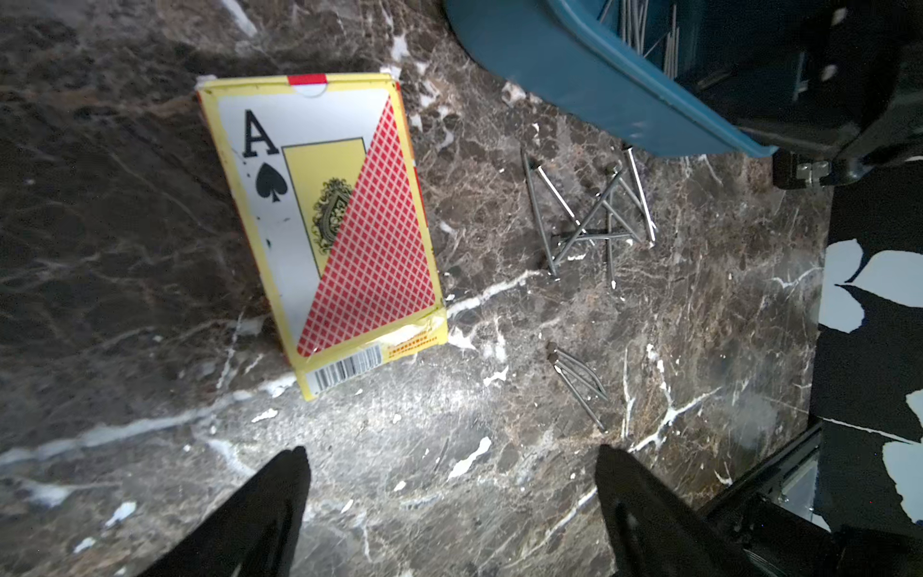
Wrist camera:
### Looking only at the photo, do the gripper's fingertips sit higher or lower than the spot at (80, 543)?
Higher.

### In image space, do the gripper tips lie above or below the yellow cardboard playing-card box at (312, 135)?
Below.

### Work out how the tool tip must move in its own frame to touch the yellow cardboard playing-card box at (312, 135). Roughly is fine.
0.05 m left, 0.08 m up, 0.06 m forward.

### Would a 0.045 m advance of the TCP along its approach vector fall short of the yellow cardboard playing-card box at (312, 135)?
Yep.

